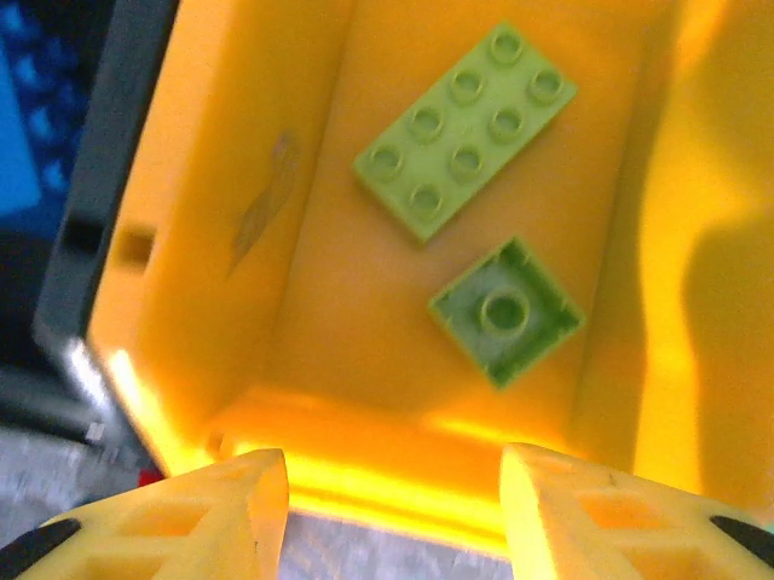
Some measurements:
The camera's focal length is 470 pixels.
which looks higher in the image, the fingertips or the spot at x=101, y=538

In the image, the fingertips appear higher than the spot at x=101, y=538.

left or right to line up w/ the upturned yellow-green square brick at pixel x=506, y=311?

The answer is right.

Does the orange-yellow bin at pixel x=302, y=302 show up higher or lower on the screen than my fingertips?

The orange-yellow bin at pixel x=302, y=302 is higher in the picture.

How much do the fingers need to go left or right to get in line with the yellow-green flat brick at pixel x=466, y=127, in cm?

Around 2.1 cm to the right.

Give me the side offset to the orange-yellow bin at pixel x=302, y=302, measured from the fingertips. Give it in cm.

Best guess: 2.8 cm to the left.

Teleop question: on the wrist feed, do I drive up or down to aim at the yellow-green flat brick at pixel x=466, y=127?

Up, as the camera sees it.

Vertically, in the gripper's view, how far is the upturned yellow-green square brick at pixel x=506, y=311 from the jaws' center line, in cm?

Approximately 1.1 cm up.

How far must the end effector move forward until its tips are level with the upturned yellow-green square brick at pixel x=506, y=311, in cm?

About 4.7 cm, forward only.

